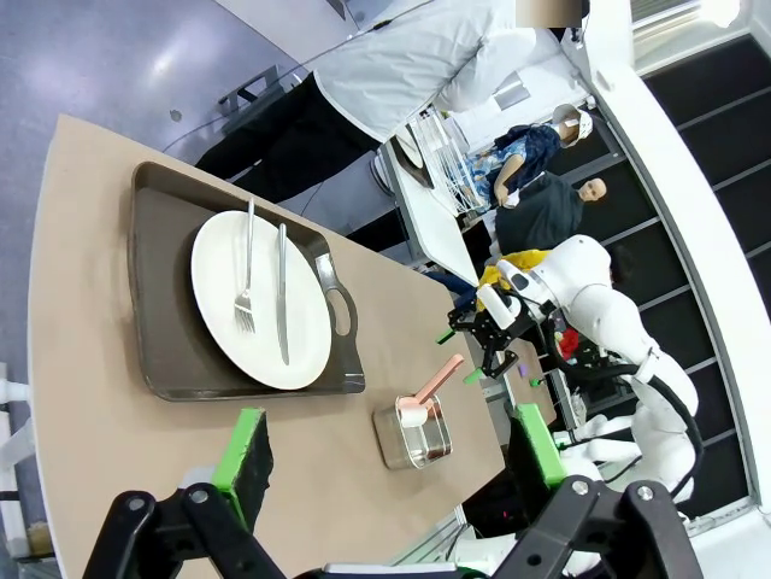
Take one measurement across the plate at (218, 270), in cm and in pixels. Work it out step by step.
Physical span: about 25.0 cm
Edge pixels: (212, 219), (310, 382)
Span in pixels = sqrt((310 - 212)^2 + (382 - 219)^2) = 190 px
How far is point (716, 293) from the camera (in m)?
2.965
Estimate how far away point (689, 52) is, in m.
3.015
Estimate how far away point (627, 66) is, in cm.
342.8
